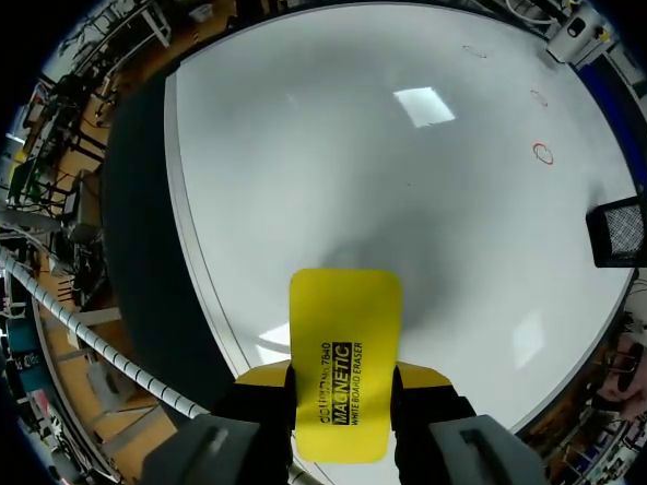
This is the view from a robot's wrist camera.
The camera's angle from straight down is 8°.
